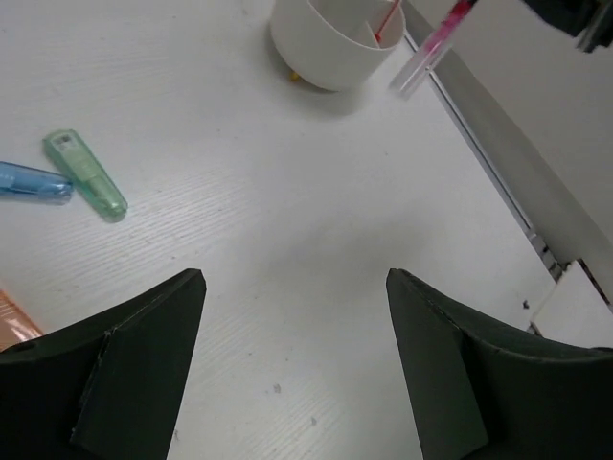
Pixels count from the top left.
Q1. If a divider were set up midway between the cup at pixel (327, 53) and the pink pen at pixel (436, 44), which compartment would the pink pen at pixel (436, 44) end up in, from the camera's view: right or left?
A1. right

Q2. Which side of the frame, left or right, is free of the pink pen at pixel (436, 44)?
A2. left

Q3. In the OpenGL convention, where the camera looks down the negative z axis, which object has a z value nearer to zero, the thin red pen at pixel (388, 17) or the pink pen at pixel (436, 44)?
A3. the pink pen

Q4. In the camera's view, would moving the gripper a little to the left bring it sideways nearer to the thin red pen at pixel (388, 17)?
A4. no

